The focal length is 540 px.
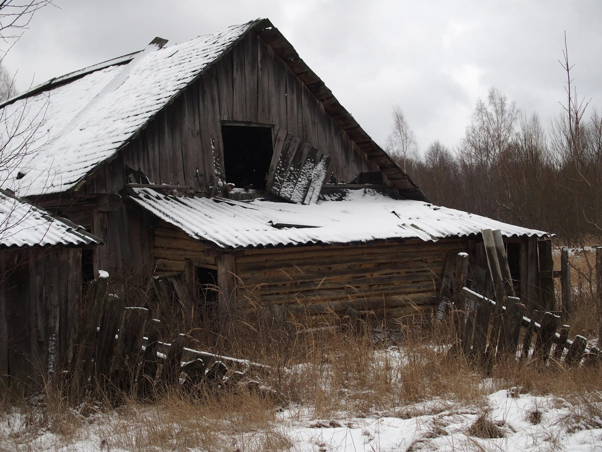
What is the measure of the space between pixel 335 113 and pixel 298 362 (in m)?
7.19

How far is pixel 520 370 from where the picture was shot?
584 cm

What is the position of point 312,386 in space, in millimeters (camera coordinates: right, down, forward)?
(115, 1661, 5559)

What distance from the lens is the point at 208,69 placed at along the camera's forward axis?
10219 millimetres

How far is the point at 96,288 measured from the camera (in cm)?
534

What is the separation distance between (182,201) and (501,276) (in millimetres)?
5979

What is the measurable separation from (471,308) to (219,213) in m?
4.66

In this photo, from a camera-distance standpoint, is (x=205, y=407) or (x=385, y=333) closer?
(x=205, y=407)

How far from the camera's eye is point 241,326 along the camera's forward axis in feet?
22.0

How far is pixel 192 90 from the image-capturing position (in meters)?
10.4

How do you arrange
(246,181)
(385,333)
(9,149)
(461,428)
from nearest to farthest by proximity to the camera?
(461,428) → (385,333) → (9,149) → (246,181)

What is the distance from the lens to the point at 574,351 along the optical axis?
5.84m

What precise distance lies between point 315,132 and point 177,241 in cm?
431

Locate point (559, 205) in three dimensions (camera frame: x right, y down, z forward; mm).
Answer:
(10069, -794, 20922)

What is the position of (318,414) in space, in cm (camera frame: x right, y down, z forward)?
(16, 175, 500)

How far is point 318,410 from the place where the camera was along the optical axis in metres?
5.07

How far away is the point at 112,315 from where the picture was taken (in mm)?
5277

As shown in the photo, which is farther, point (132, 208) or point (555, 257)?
point (555, 257)

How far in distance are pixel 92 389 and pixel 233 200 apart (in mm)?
5625

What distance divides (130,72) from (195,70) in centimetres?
438

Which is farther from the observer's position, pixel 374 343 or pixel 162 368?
pixel 374 343

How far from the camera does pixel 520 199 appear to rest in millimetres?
21406

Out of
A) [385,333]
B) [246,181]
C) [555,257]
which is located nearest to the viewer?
[385,333]
